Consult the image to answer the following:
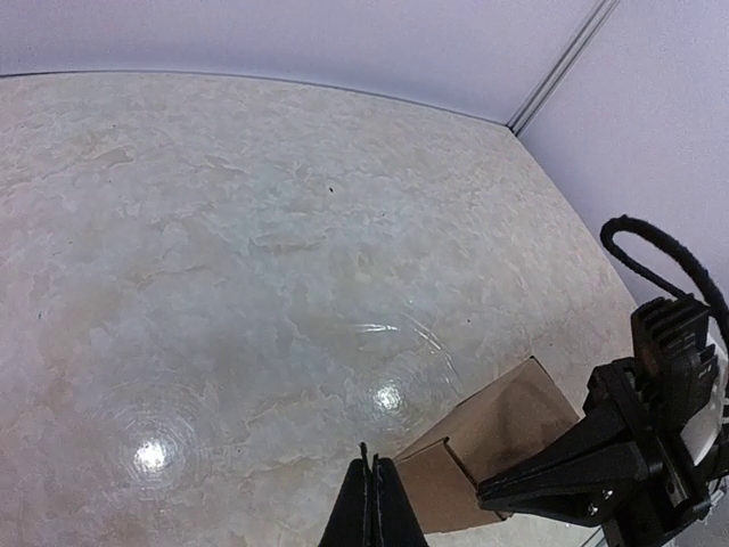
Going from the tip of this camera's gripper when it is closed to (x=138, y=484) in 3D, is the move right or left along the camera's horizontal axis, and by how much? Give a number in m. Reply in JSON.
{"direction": "left", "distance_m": 0.147}

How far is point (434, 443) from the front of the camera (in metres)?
0.213

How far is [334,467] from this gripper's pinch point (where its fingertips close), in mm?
197

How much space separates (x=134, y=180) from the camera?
343mm

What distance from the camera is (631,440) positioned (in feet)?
0.487

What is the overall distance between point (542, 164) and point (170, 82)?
0.792 m

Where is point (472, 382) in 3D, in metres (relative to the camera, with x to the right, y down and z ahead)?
(0.101, 0.103, 0.366)

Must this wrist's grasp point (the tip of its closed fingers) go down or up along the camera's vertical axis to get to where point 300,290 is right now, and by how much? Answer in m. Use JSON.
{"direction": "up", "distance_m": 0.037}

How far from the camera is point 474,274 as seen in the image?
464 millimetres

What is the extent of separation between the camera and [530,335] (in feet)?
1.445

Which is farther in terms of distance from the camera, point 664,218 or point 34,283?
point 664,218

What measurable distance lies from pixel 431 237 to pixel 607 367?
0.999ft

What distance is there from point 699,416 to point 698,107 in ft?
2.329

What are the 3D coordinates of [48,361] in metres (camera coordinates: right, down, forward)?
(-0.225, 0.062, 0.219)

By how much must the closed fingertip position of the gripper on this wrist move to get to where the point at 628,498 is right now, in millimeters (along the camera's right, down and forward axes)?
(127, 59, 52)

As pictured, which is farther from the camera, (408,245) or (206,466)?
(408,245)

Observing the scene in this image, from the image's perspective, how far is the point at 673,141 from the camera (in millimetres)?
578

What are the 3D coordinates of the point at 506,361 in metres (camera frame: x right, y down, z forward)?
(0.148, 0.092, 0.399)

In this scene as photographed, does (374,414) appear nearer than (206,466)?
No

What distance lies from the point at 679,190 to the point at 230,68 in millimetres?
812

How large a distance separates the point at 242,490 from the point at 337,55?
61.8 centimetres

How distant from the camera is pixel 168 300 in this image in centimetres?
29.1

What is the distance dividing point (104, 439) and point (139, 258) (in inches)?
6.00

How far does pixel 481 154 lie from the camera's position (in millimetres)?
679

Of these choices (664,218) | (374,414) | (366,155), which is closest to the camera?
(374,414)

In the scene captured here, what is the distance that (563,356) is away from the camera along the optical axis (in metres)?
0.445

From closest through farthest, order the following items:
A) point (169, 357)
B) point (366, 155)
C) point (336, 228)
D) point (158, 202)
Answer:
point (169, 357) < point (158, 202) < point (336, 228) < point (366, 155)
